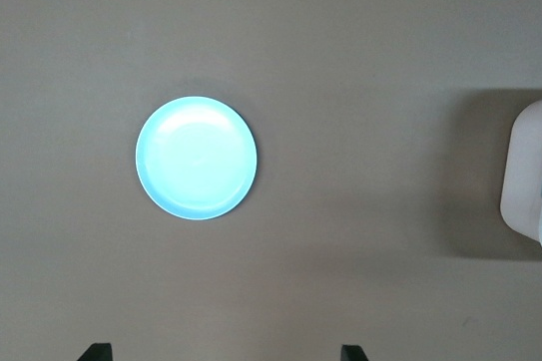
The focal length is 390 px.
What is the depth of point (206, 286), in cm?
64.4
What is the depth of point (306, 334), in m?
0.651
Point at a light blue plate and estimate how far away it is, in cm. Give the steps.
Pixel: (195, 146)
Endpoints: (196, 97), (196, 219)
Apparent size = 219 - 97 = 122 px
Real size ~ 18.5 cm
Depth = focal length * real size / apparent size = 390 * 18.5 / 122 = 59.1 cm
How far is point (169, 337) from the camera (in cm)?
66.6
